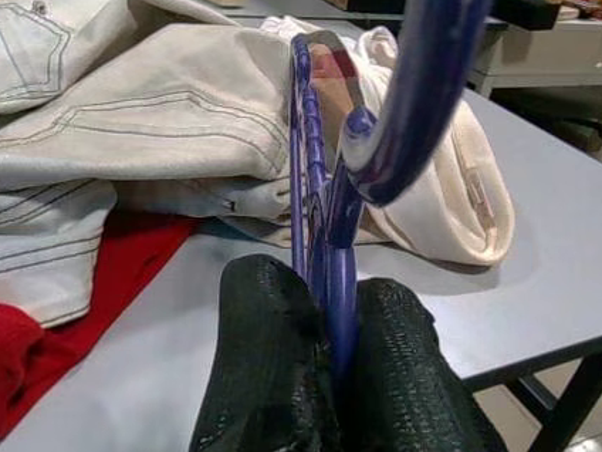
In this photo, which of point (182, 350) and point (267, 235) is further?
point (267, 235)

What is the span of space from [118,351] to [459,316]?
199mm

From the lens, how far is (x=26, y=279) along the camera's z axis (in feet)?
0.839

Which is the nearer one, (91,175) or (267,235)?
(91,175)

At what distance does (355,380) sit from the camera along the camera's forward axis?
0.234 ft

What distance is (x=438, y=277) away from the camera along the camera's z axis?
380mm

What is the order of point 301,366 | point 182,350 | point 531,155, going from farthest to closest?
point 531,155 > point 182,350 > point 301,366

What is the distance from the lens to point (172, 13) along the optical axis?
1.417 feet

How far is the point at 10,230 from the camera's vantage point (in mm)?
261

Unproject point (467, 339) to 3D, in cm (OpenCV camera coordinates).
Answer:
(9.6, 6.6, 33.5)

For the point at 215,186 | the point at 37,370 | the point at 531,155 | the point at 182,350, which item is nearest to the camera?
the point at 37,370

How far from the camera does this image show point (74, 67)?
35.9cm

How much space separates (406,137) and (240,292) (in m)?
0.035

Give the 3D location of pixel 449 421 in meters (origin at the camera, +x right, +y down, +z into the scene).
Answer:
(0.016, 0.021, 0.062)

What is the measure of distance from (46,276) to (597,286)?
35.2 centimetres

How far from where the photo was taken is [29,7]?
1.382 feet

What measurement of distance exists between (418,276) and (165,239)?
16.4 cm

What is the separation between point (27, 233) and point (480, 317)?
25.9cm

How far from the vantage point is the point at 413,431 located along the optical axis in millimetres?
60

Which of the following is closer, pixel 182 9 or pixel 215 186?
pixel 215 186

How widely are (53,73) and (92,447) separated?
0.229 m

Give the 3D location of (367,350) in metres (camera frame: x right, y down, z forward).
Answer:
(0.008, 0.016, 0.073)

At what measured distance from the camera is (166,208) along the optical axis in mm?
351
